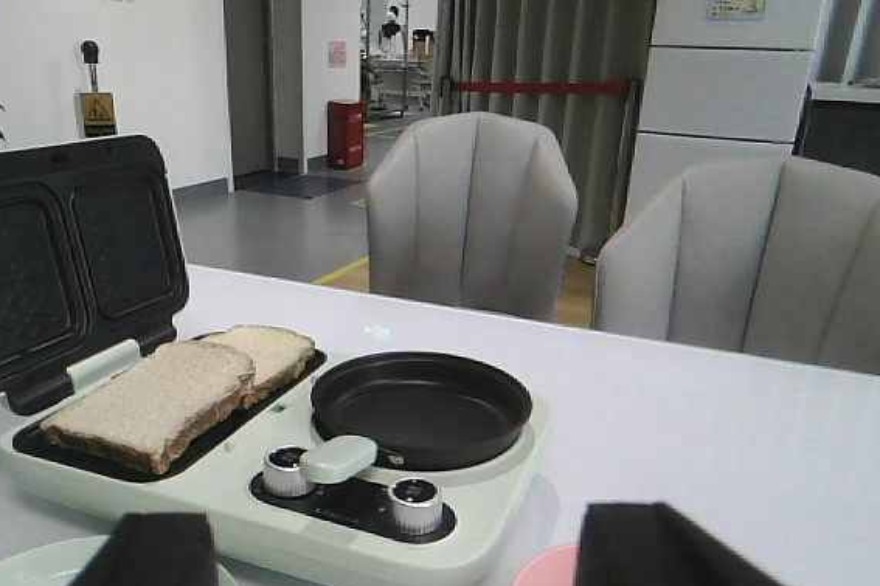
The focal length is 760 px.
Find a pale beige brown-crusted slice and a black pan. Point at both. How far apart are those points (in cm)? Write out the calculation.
Pale beige brown-crusted slice: pixel (143, 417), depth ≈ 52.0 cm
Black pan: pixel (436, 411), depth ≈ 58.9 cm
Gap across the image ≈ 20.4 cm
Depth gap = 58.9 - 52.0 = 6.9 cm
Straight-line distance = √(gap across the image² + depth gap²) = √(20.4² + 6.9²) = 21.5 cm
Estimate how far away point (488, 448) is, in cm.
50.1
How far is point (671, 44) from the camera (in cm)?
286.3
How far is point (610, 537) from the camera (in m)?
0.095
